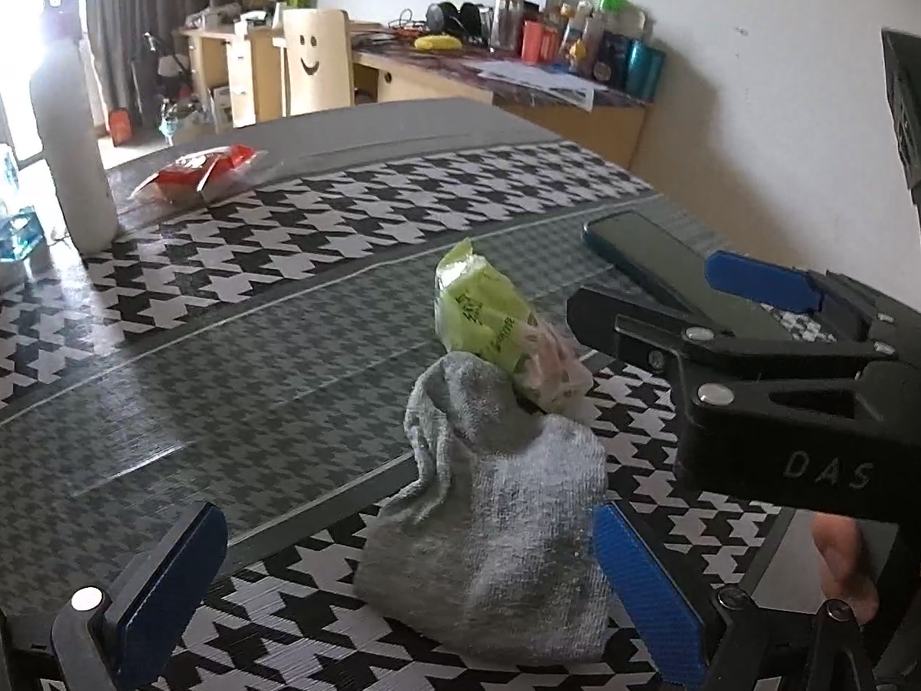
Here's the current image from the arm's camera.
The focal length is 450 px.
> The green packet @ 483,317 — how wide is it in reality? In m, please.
About 0.051 meters
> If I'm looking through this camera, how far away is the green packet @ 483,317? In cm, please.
About 16.9 centimeters
